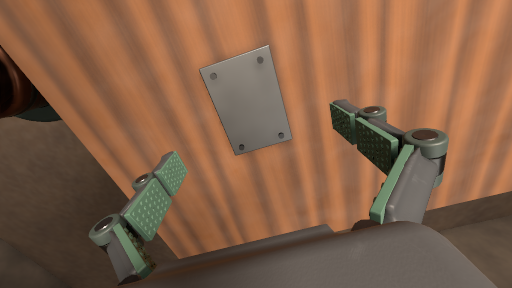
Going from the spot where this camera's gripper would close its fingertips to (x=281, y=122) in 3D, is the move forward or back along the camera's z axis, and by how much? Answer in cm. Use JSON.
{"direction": "forward", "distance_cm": 9.7}

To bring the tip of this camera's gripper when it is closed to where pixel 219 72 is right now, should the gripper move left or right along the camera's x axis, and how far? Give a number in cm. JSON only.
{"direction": "left", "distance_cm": 4.3}

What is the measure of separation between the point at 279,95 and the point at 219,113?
8.3cm

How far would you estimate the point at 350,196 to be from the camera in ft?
1.12

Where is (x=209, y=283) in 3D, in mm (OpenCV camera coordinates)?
(-10, 30, 42)

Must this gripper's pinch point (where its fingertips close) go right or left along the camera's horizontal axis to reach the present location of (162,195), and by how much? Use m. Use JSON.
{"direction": "left", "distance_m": 0.065}

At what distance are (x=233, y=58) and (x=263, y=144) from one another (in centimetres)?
12.2

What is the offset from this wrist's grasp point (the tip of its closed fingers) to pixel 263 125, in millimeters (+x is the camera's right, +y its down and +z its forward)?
(13, -22, 98)

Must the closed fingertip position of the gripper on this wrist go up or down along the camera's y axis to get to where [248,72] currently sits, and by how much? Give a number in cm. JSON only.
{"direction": "up", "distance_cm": 8.4}

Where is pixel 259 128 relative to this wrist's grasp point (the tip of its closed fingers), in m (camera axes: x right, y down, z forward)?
(0.007, -0.018, 0.100)

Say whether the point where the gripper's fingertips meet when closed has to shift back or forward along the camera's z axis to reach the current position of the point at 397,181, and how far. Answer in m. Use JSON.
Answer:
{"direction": "back", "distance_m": 0.099}

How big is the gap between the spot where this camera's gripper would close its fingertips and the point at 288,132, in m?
0.12

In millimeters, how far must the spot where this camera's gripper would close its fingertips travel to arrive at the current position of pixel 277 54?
125

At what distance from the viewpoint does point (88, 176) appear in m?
1.26

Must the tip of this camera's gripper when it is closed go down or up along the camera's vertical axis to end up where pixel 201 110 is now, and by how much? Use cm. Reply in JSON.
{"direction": "up", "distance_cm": 4.2}

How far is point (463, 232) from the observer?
1.57m

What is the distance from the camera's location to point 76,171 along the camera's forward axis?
123.7 cm

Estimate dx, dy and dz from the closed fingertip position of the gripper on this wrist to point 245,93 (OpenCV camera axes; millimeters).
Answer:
(-11, -61, 77)

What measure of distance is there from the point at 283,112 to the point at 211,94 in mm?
98

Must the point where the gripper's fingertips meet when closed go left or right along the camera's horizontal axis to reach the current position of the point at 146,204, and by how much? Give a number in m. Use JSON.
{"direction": "left", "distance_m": 0.067}
